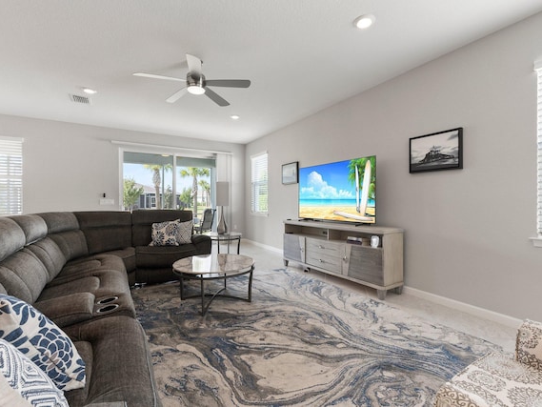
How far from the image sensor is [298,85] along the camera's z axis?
11.6ft

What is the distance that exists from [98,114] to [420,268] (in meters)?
5.52

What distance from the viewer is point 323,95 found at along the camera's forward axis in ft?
12.7

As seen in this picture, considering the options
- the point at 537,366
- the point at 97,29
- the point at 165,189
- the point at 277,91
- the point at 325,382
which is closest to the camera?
the point at 537,366

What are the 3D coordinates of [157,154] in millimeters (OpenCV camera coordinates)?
(-2588, -1106, 6219)

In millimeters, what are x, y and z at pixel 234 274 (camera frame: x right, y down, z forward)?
(-339, 668, 2545)

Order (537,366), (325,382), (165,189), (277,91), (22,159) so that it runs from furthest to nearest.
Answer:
(165,189), (22,159), (277,91), (325,382), (537,366)

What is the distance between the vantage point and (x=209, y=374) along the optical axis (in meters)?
1.70

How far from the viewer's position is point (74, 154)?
531 centimetres

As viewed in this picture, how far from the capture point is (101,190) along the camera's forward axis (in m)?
5.57

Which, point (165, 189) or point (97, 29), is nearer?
point (97, 29)

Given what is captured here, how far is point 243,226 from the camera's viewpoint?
7098mm

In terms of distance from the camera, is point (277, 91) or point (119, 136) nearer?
point (277, 91)

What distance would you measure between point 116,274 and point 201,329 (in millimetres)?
858

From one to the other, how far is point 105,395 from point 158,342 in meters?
1.27

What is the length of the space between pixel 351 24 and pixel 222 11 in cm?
108

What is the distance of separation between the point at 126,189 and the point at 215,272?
14.4 ft

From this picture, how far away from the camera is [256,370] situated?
1.74m

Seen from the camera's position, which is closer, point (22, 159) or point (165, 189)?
point (22, 159)

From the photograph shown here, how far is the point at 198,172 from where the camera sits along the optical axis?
6.79m

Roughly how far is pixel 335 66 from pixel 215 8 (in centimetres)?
147

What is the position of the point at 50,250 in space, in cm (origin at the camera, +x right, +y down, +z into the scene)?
(-193, 41, 238)

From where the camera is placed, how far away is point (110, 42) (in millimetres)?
2581
